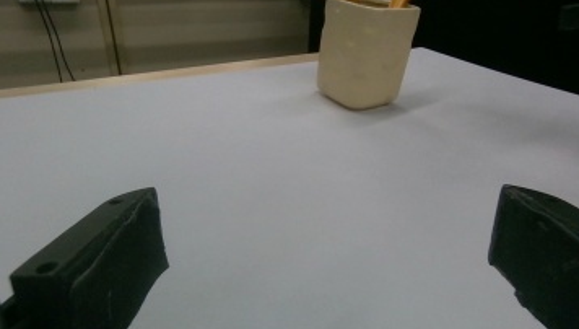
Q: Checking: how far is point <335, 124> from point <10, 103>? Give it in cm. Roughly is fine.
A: 32 cm
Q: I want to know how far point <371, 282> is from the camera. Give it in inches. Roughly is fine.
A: 8 in
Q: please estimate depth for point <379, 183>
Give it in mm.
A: 284 mm
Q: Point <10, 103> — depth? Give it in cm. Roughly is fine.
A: 35 cm
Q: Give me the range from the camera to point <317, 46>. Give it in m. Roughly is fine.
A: 1.53 m
